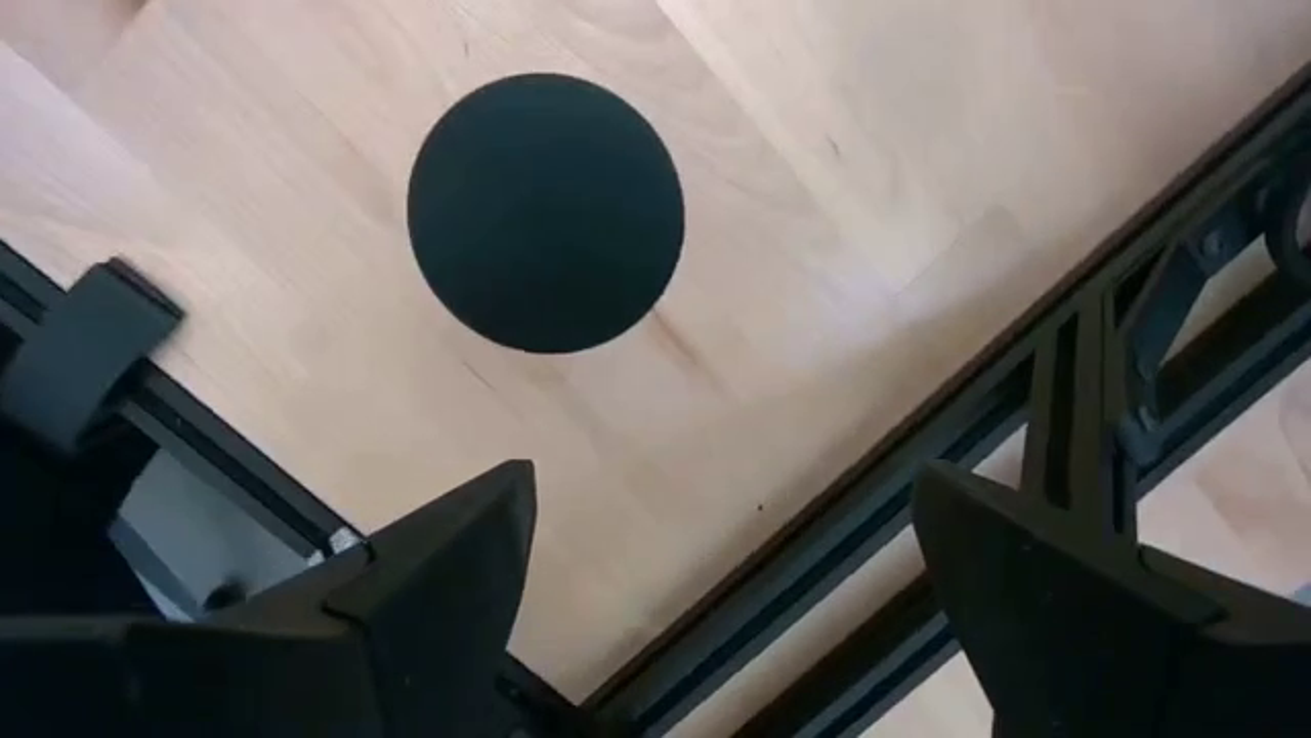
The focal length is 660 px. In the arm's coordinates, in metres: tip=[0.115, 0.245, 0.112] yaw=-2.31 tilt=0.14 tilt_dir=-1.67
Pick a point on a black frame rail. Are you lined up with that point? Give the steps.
Black frame rail: pixel (836, 529)
Spot straight below the gripper: (652, 331)
Offset right in the picture ≈ 0.063 m
Offset up in the picture ≈ -0.067 m
Picture right, in the arm's axes = (cos(yaw), sin(yaw)) = (cos(-2.31), sin(-2.31)) = (-0.674, -0.739)
Picture up, in the arm's axes = (-sin(yaw), cos(yaw)) = (0.739, -0.674)
Move = offset right × picture right + offset up × picture up = 0.063 × (-0.674, -0.739) + (-0.067) × (0.739, -0.674) = (-0.092, -0.001) m
New position = tip + move = (0.115, 0.245) + (-0.092, -0.001) = (0.023, 0.244) m
Distance to move = √((-0.092)² + (-0.001)²) = 0.092 m
Lined up (within 0.02 m)? 0.092 ≥ 0.02, so no
